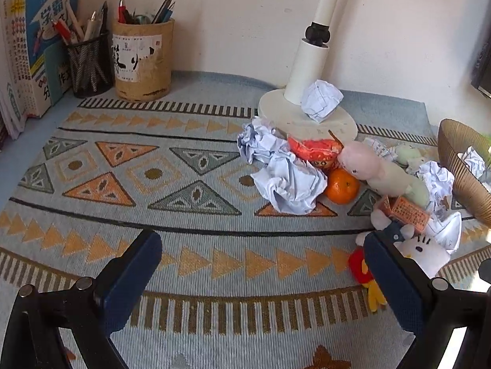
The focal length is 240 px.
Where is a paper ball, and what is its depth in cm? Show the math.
Location: (321, 101)
Endpoints: (307, 89), (333, 111)
Size in the image = √((333 - 307)² + (111 - 89)²) = 34 px
True size ≈ 4.7 cm
Depth = focal length · true size / size in the image = 240 · 4.7 / 34 = 33.2 cm
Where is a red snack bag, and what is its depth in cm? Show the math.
Location: (313, 148)
Endpoints: (294, 154), (339, 153)
Size in the image = √((339 - 294)² + (154 - 153)²) = 45 px
True size ≈ 4.2 cm
Depth = focal length · true size / size in the image = 240 · 4.2 / 45 = 22.4 cm
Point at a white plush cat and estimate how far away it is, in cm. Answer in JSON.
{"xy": [424, 250], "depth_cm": 16.5}
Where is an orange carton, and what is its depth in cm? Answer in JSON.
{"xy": [406, 212], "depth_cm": 19.0}
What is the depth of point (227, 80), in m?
0.414
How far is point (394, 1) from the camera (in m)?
0.327
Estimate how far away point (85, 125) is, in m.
0.271
